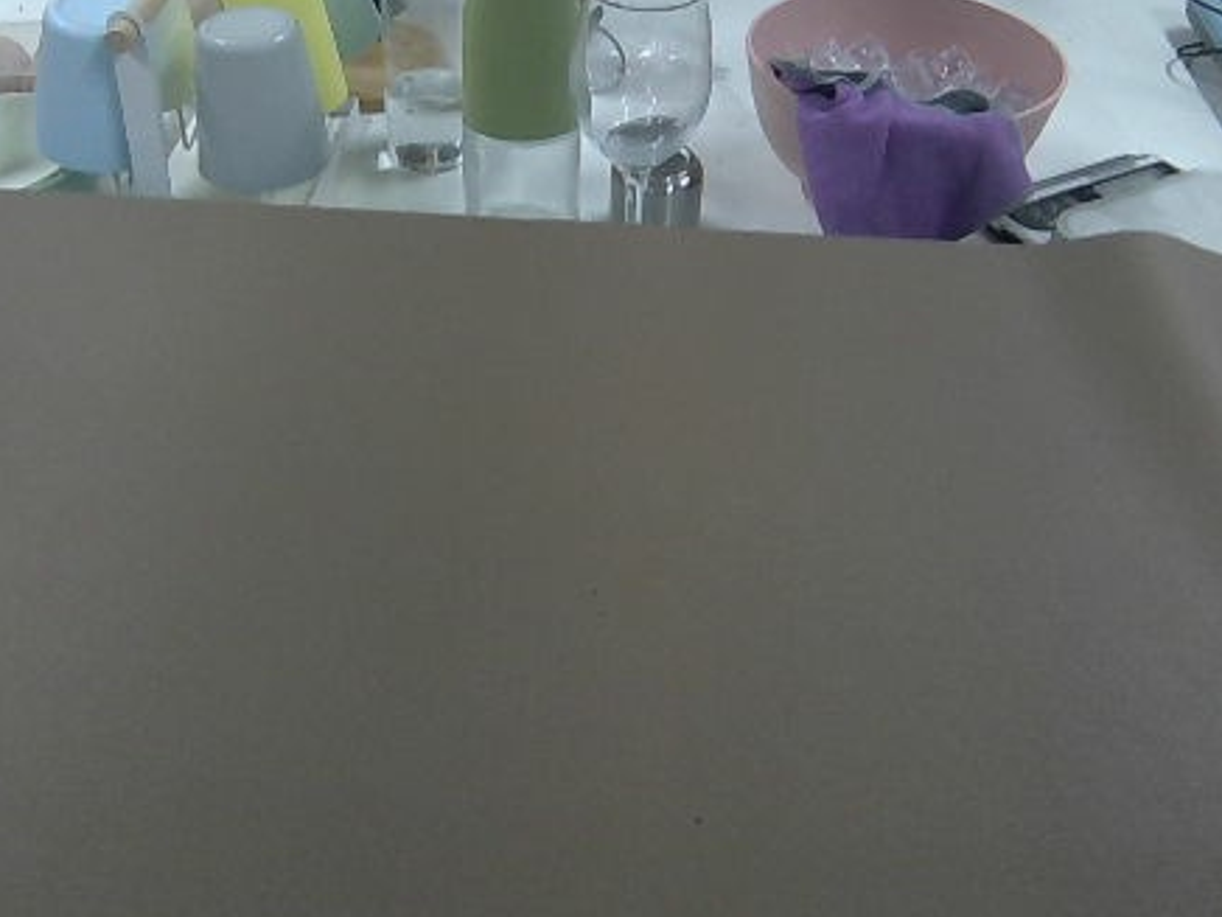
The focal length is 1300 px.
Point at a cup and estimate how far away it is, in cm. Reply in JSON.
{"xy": [264, 138], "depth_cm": 70.6}
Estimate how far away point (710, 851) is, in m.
0.381
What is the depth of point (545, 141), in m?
0.742
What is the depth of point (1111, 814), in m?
0.391
